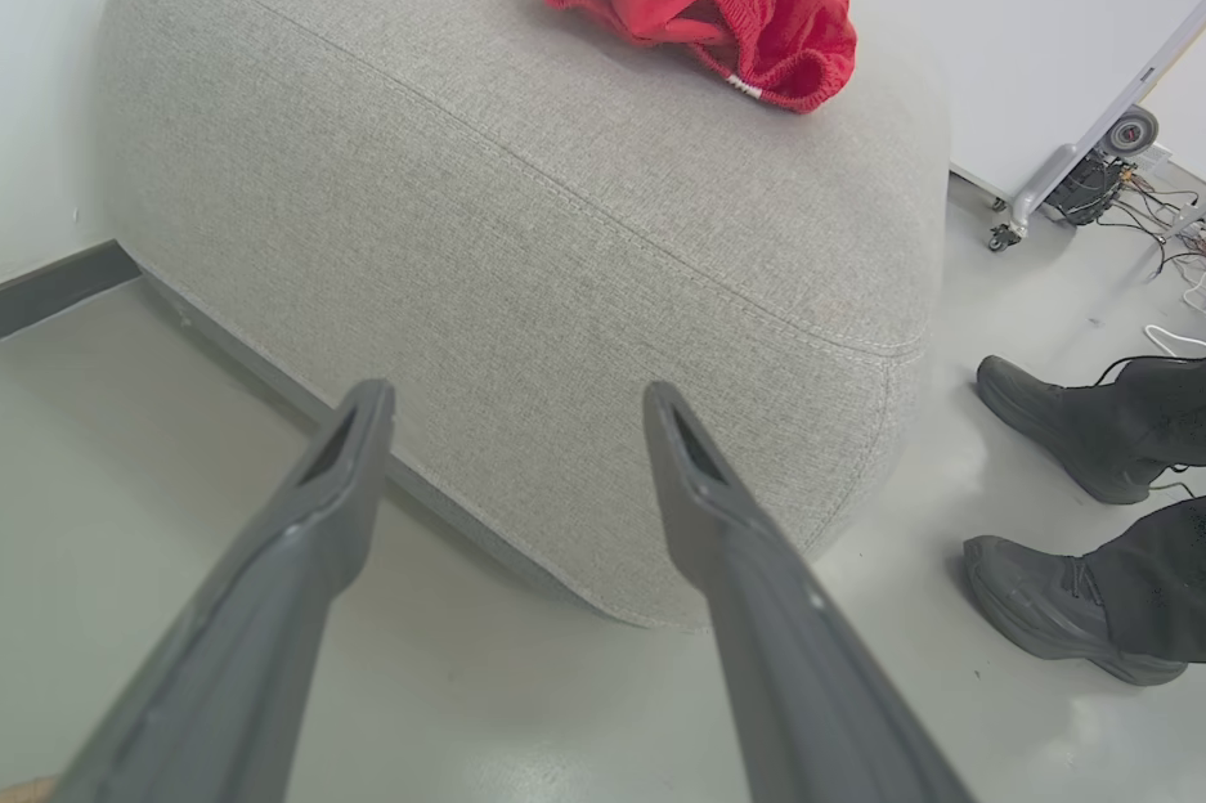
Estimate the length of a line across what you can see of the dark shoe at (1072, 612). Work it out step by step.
True size ≈ 9.4 cm
Edge pixels: (1060, 657), (1086, 568)
Size in pixels = √((1086 − 1060)² + (657 − 568)²) = 93 px
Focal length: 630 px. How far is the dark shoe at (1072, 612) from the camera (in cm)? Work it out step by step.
Distance from the camera = focal length × true size / size in pixels = 630 × 9.4 / 93 = 63.7 cm
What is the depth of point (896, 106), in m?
0.500
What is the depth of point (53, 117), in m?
0.443
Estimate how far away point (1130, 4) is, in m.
1.243
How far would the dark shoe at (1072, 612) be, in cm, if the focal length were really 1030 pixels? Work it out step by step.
Distance from the camera = focal length × true size / size in pixels = 1030 × 9.4 / 93 = 104.1 cm
